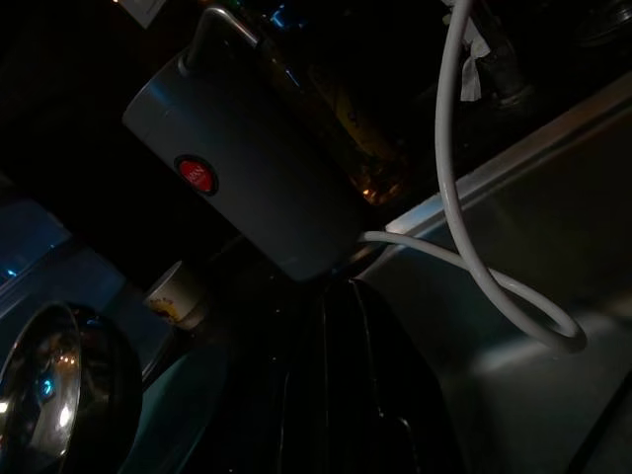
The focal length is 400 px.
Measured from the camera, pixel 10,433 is 35 centimeters away.
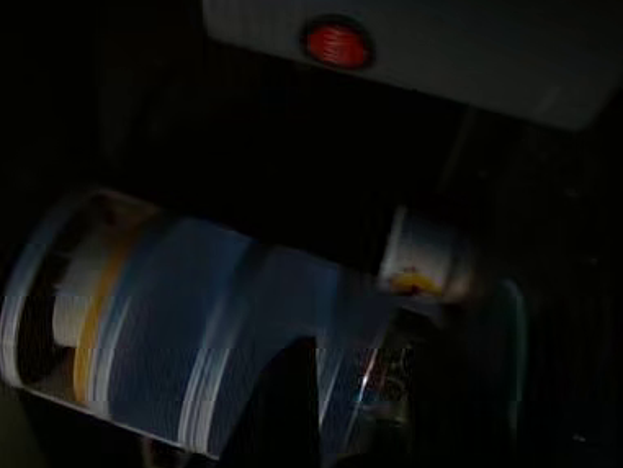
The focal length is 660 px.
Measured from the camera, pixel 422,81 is 41 centimeters away.
